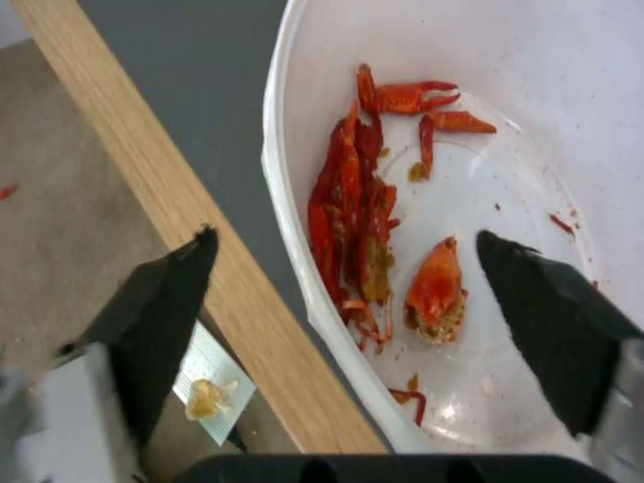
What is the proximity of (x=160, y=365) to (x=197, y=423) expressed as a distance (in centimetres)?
88.9

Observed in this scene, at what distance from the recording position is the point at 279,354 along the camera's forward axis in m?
0.19

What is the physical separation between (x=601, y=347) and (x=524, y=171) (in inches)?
7.22

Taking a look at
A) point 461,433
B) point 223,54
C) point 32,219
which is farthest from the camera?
point 32,219

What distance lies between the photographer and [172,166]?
0.711ft

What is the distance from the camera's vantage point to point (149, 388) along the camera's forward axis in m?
0.09

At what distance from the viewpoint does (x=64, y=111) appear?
1100 mm

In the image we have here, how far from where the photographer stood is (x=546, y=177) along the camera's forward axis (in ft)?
0.74

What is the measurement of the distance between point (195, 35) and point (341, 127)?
0.424ft

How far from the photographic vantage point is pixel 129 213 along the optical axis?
1027 mm

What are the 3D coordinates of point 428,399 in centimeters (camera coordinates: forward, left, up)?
(18.8, -6.1, -6.9)

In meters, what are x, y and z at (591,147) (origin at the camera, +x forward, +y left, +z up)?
(0.201, -0.167, 0.043)

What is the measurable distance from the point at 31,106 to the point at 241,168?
51.70 inches

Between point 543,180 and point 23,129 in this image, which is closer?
point 543,180

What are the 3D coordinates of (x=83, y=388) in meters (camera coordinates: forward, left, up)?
(0.067, 0.050, -0.023)

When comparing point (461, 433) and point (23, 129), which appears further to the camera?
point (23, 129)

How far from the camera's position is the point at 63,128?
42.64 inches

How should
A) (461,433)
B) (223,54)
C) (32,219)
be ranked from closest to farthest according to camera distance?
(461,433), (223,54), (32,219)

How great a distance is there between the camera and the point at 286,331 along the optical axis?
19.6cm

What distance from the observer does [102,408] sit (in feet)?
0.22

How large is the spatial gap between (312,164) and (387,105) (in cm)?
6.9

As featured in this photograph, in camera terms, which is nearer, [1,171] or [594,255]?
[594,255]

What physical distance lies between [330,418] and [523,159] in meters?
0.19
